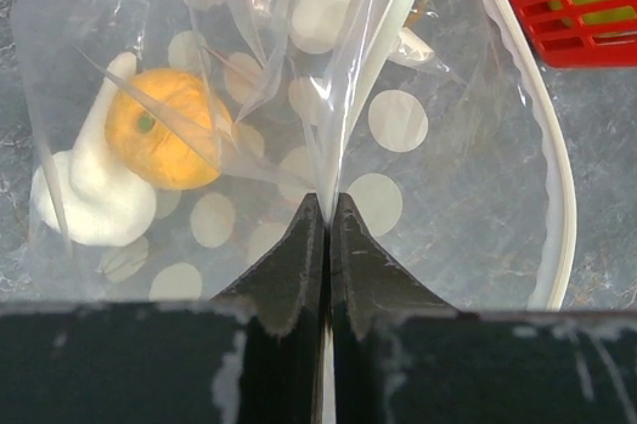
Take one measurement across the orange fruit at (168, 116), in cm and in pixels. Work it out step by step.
Actual size: about 6.4 cm
Endpoints: (154, 185), (178, 71)
Size in pixels = sqrt((178 - 154)^2 + (185 - 71)^2) = 116 px
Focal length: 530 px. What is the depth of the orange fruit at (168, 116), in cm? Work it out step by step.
Distance = focal length * actual size / size in pixels = 530 * 6.4 / 116 = 29.2 cm
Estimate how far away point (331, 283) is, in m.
0.086
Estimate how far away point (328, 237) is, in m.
0.114
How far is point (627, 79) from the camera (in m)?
0.426
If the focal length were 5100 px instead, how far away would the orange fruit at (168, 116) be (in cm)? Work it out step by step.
Distance = focal length * actual size / size in pixels = 5100 * 6.4 / 116 = 281.4 cm
